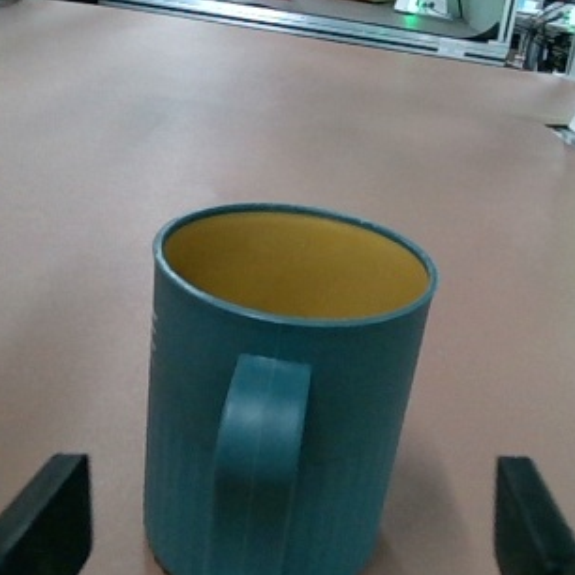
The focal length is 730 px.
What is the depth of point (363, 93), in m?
1.02
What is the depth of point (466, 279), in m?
0.45
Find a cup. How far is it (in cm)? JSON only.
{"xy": [307, 374], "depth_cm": 16.9}
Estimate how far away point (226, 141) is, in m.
0.67
